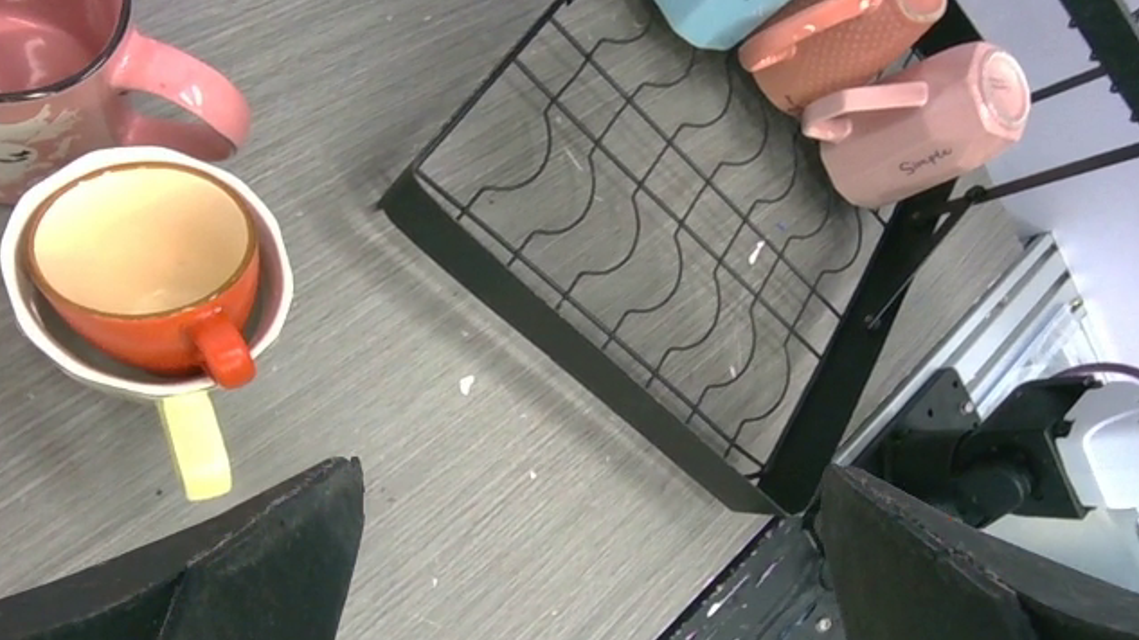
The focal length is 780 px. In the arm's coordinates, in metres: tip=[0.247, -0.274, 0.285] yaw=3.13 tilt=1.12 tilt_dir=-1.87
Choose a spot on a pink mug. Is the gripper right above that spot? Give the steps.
Pink mug: at (907, 130)
Where the gripper would land: (318, 498)
Error right in the image ≈ 0.316 m
Error up in the image ≈ 0.229 m
Image right, in the arm's axes = (cos(yaw), sin(yaw)) = (cos(3.13), sin(3.13)) = (-1.000, 0.012)
Image up, in the arm's axes = (-sin(yaw), cos(yaw)) = (-0.012, -1.000)
Move = error right × image right + error up × image up = 0.316 × (-1.000, 0.012) + 0.229 × (-0.012, -1.000) = (-0.319, -0.225) m
New position = tip + move = (0.247, -0.274) + (-0.319, -0.225) = (-0.072, -0.499) m
Distance to move = √((-0.319)² + (-0.225)²) = 0.390 m
Lined up (within 0.02 m)? 0.390 ≥ 0.02, so no
